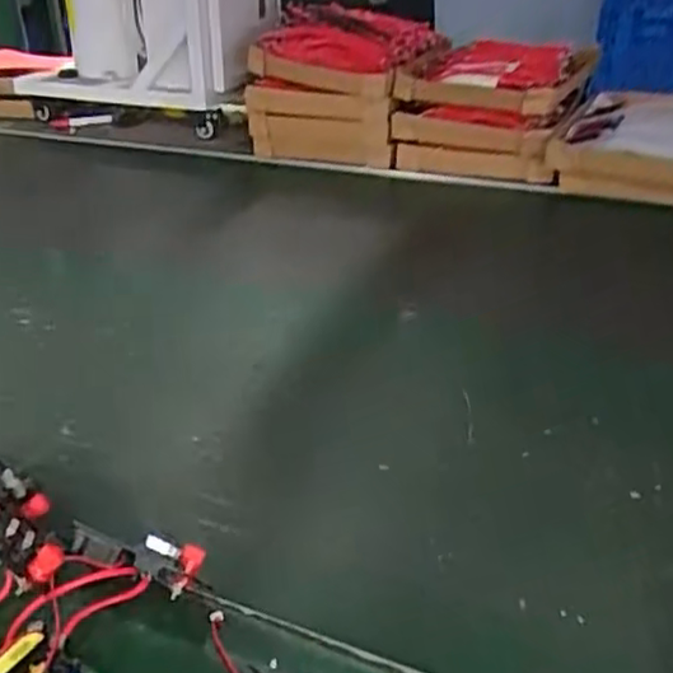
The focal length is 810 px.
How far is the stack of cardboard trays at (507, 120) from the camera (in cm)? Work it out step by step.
Edge pixels: (392, 96), (581, 96)
Real size ~ 26.7 cm
Apparent size = 581 - 392 = 189 px
Distance = focal length * real size / apparent size = 810 * 26.7 / 189 = 114.4 cm
